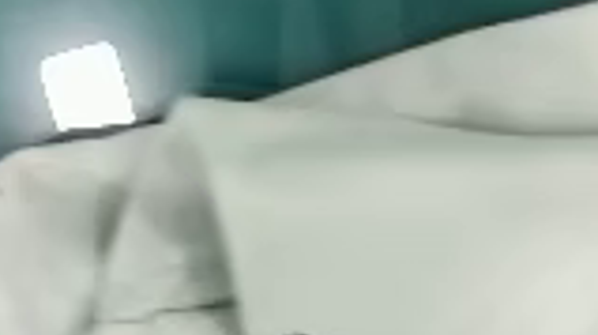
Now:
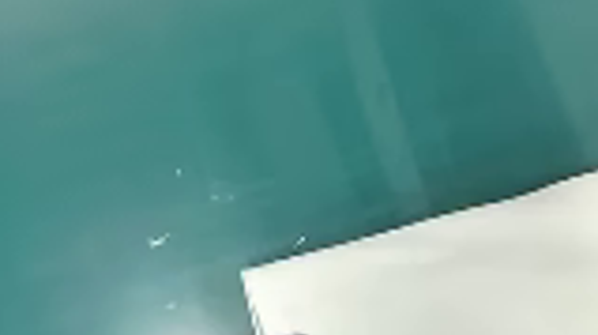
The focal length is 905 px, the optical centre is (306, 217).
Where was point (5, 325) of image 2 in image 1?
out of view
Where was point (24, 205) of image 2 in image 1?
out of view
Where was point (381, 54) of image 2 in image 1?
out of view
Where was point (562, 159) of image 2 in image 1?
out of view
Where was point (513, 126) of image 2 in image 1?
out of view
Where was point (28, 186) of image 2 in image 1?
out of view
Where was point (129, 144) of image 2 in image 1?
out of view
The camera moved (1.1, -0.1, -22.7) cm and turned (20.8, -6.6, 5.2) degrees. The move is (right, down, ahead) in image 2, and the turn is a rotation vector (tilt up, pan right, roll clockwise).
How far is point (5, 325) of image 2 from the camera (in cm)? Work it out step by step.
Same point in image 1: out of view, so can't triangulate
Depth by eye ~ 47.9 cm
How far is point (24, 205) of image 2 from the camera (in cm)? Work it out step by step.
Same point in image 1: out of view, so can't triangulate
Depth by eye ~ 49.2 cm
